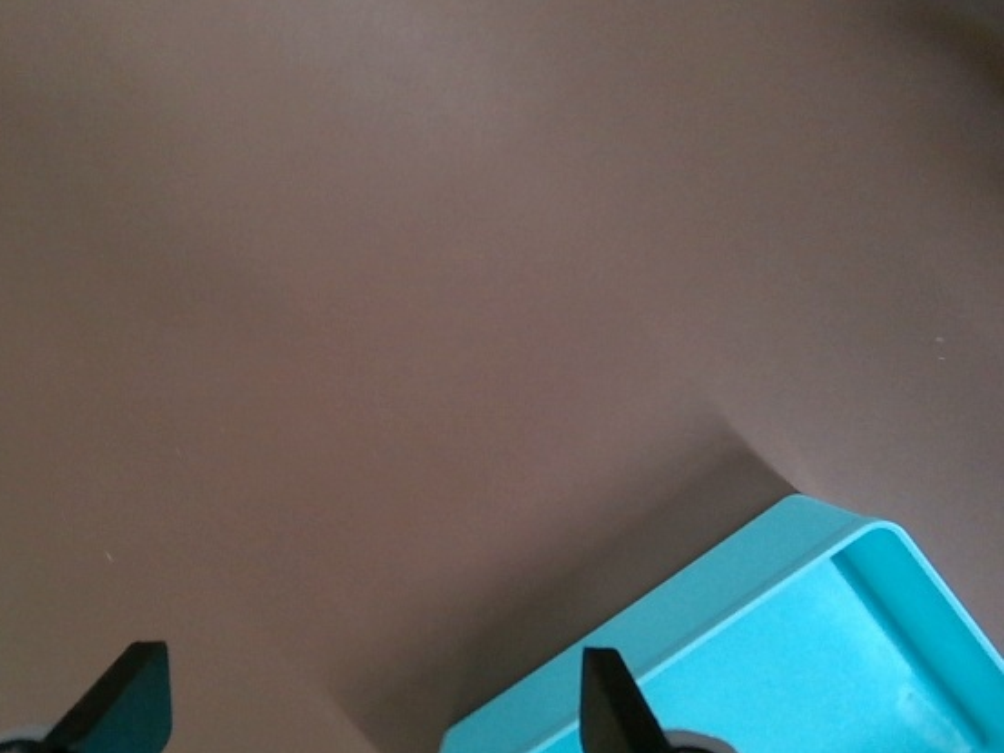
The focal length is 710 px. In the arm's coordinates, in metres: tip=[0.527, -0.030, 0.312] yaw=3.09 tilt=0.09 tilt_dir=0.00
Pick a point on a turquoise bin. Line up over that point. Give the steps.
Turquoise bin: at (812, 645)
Going straight down, the gripper lands at: (446, 440)
Gap right in the picture: about 0.246 m
Gap up in the picture: about -0.140 m
Picture right, in the arm's axes = (cos(yaw), sin(yaw)) = (cos(3.09), sin(3.09)) = (-0.999, 0.052)
Picture up, in the arm's axes = (-sin(yaw), cos(yaw)) = (-0.052, -0.999)
Move = gap right * picture right + gap up * picture up = 0.246 * (-0.999, 0.052) + (-0.140) * (-0.052, -0.999) = (-0.238, 0.153) m
Goal = tip + move = (0.527, -0.030) + (-0.238, 0.153) = (0.289, 0.123) m
Length of the move = sqrt((-0.238)^2 + 0.153^2) = 0.283 m
Lined up to begin with (within 0.02 m)? 0.283 >= 0.02, so no
